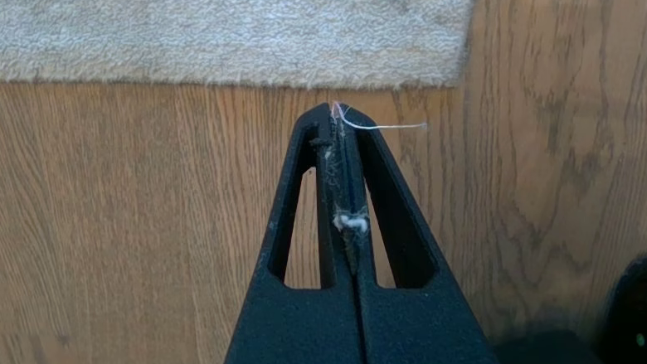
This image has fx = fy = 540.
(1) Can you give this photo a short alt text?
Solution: A black gripper with its jaws closed points toward the edge of a pale rug on a wooden floor.
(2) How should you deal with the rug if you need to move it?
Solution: Pinch it firmly by an edge or corner and pull slowly so the pile doesn't snag.
(3) Tell me the distance between the floor at (4, 219) and the point at (93, 107).
Solution: 16.1 centimetres
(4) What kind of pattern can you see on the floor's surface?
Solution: The brown floor has a streaky wood grain pattern.
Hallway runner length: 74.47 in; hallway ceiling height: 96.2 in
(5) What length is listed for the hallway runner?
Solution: The hallway runner is listed as 74.47 in long.
